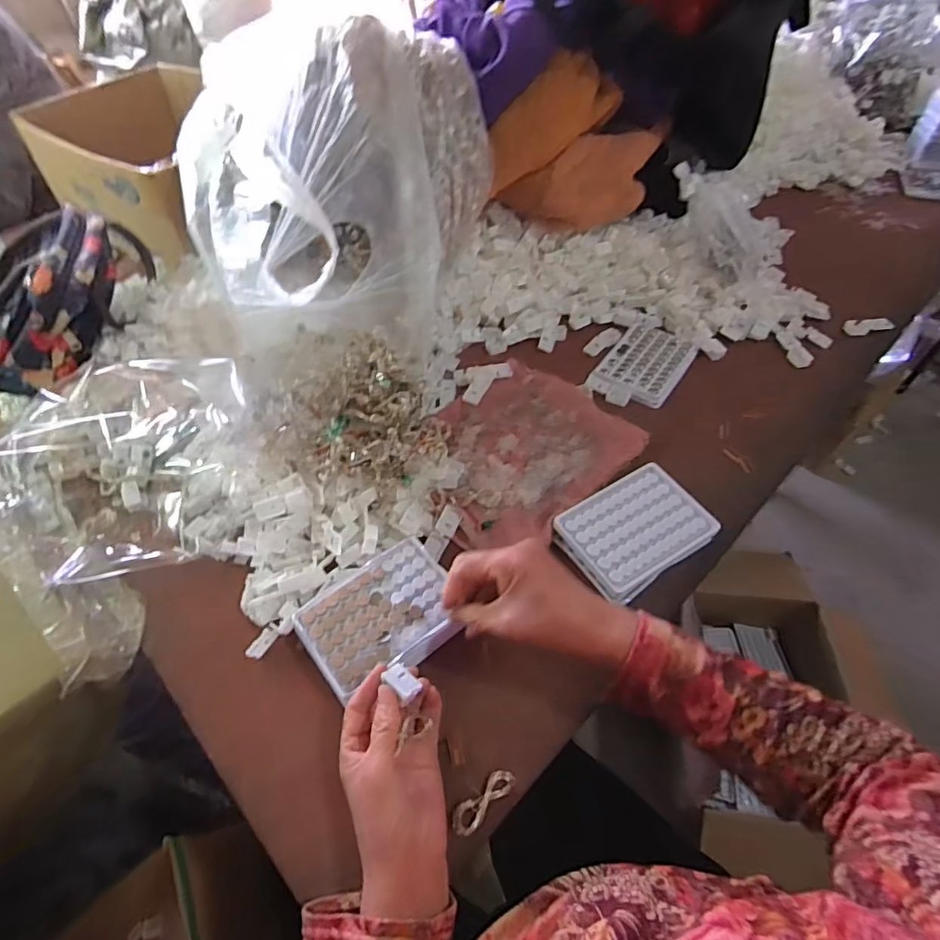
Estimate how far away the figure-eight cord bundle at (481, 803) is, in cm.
41.3
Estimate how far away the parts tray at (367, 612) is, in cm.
47.3
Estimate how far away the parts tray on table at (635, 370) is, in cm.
69.5
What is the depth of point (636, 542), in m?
0.529
